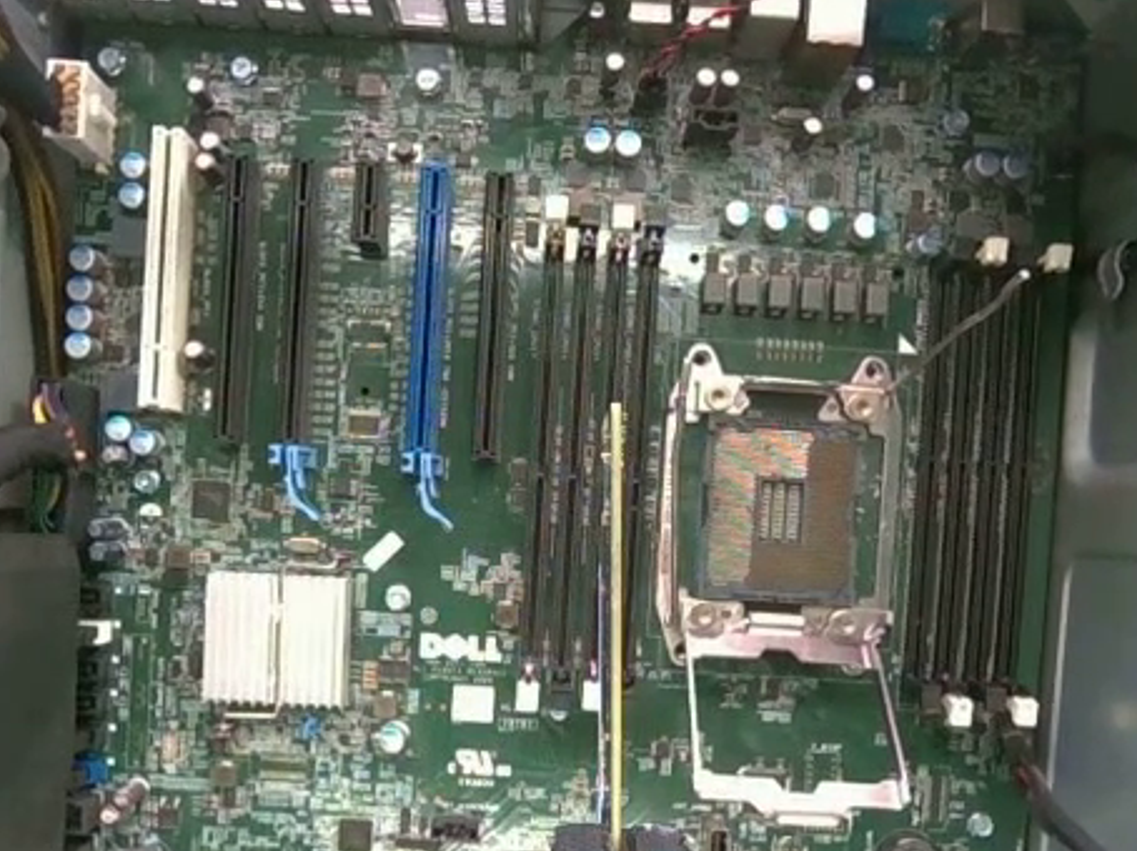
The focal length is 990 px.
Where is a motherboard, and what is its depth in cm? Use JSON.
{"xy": [539, 491], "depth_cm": 31.7}
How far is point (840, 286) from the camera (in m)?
0.315
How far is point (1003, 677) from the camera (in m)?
0.319
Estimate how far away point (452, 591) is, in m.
0.319
